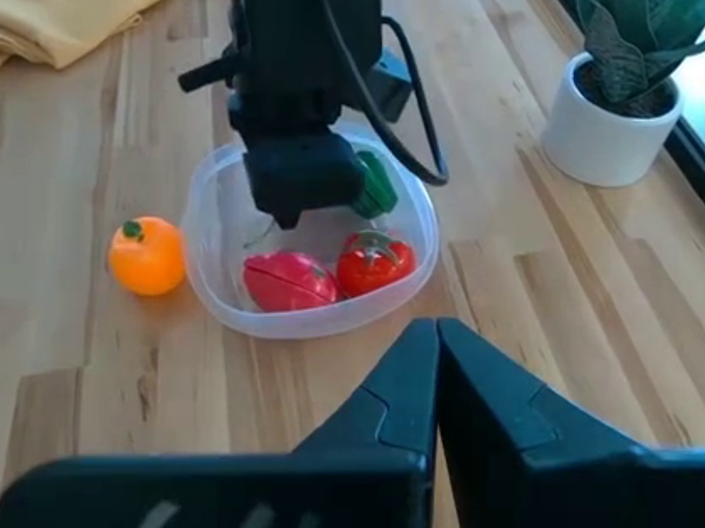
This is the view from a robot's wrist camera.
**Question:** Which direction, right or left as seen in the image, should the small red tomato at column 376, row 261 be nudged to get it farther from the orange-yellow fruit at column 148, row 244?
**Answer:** right

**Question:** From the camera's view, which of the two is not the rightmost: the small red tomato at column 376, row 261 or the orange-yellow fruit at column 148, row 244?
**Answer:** the orange-yellow fruit

